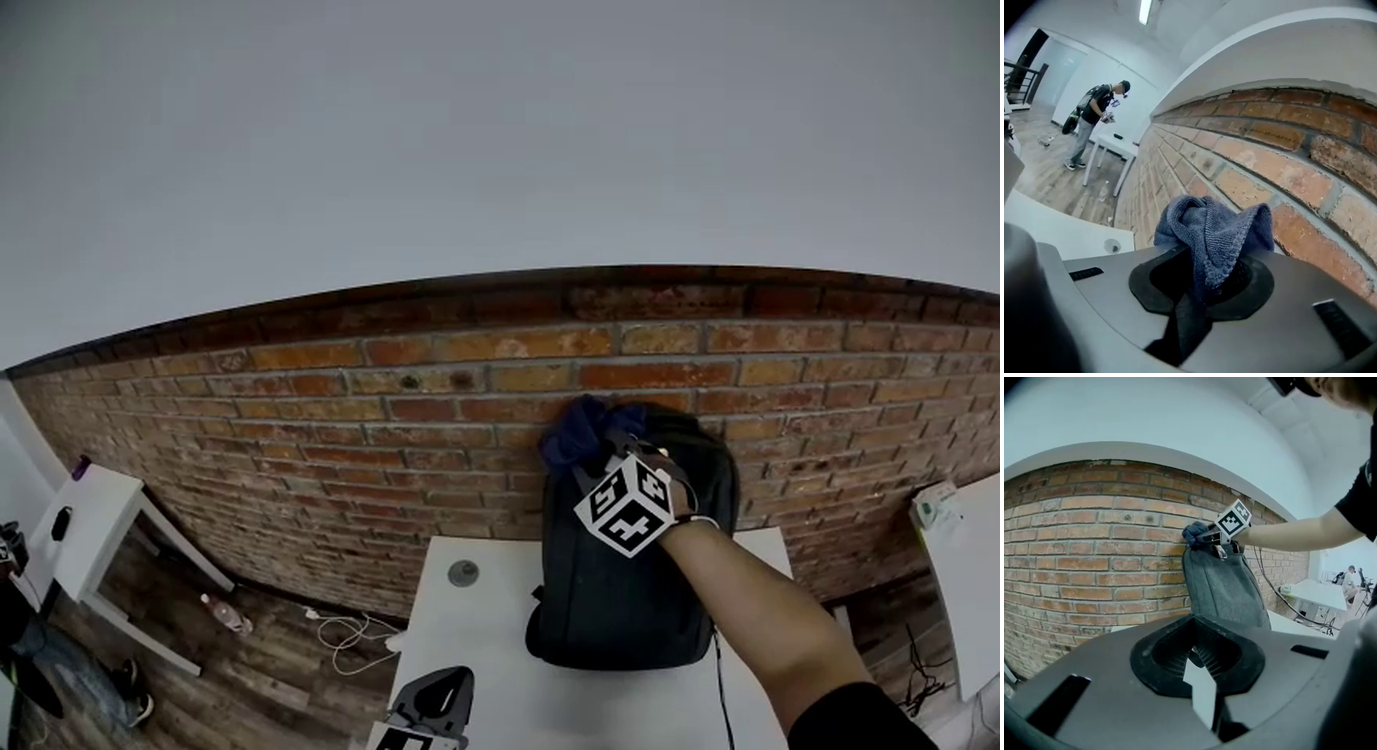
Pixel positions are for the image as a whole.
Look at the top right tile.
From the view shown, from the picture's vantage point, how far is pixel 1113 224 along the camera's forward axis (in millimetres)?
1167

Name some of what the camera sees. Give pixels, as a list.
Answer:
- person (1097, 116)
- cloth (1213, 233)

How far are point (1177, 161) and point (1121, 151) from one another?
54.94 inches

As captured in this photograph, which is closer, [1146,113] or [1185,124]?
[1185,124]

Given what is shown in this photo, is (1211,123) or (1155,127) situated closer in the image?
(1211,123)

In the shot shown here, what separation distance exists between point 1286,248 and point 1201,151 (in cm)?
27.6

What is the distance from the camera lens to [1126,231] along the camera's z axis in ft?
1.499

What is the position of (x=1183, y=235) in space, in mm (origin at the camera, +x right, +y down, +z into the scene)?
(-7, 43, 92)

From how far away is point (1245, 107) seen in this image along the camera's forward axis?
0.221 meters

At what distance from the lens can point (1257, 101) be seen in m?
0.196

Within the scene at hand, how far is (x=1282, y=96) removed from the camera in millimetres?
146

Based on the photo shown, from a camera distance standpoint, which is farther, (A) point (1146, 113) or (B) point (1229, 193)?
(A) point (1146, 113)

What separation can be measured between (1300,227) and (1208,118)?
386mm

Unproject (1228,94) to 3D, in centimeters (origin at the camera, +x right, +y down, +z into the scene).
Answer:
(12.4, -31.9, 30.1)

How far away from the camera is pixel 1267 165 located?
0.472 ft

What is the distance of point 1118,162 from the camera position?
102.58 inches

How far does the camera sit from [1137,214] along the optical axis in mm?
516

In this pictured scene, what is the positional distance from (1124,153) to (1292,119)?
1.710 m
